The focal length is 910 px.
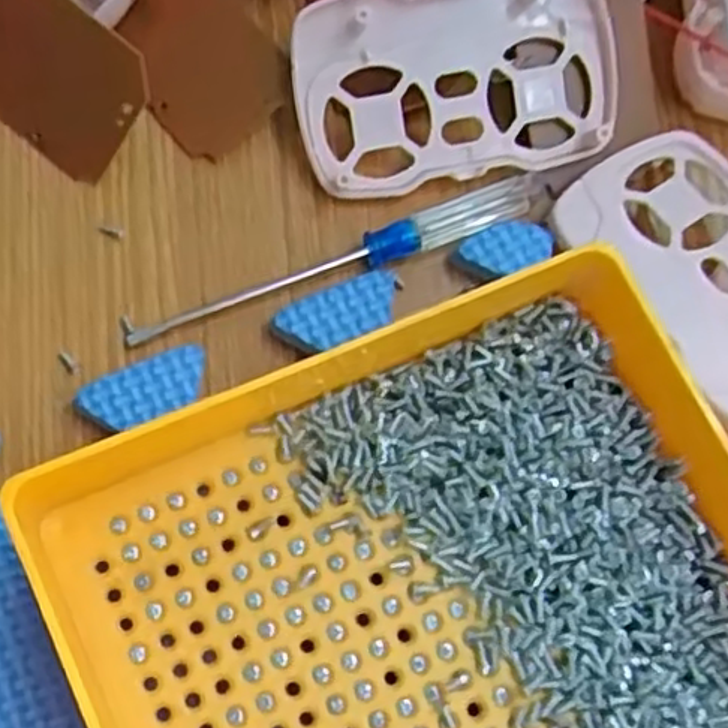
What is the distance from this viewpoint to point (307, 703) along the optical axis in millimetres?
196

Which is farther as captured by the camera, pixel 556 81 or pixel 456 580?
pixel 556 81

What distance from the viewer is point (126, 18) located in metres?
0.258

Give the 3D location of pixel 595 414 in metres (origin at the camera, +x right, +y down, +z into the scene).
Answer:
(0.054, 0.012, 0.222)

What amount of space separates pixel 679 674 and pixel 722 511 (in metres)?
0.038

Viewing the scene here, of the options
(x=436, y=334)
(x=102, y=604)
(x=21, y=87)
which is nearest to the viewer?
(x=102, y=604)

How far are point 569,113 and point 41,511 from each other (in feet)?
0.595

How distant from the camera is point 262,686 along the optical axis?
19.5 centimetres

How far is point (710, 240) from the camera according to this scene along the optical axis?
0.265 meters

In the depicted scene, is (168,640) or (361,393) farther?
(361,393)

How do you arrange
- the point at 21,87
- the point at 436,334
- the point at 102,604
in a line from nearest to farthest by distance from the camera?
the point at 102,604
the point at 436,334
the point at 21,87

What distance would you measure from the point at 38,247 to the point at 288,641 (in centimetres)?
12.5

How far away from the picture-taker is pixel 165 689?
0.626ft

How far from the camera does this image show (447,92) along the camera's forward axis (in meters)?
0.265

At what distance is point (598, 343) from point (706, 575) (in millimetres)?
58

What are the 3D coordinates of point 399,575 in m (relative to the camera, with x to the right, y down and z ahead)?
(0.008, 0.049, 0.210)

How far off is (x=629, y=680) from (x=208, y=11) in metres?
0.211

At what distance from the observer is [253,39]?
26.8 cm

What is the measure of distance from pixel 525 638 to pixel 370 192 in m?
0.128

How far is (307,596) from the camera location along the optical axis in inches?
8.01

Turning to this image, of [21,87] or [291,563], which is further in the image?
[21,87]

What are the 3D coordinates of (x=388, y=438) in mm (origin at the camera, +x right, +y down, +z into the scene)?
(6, 18, 217)

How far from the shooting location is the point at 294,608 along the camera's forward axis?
202mm
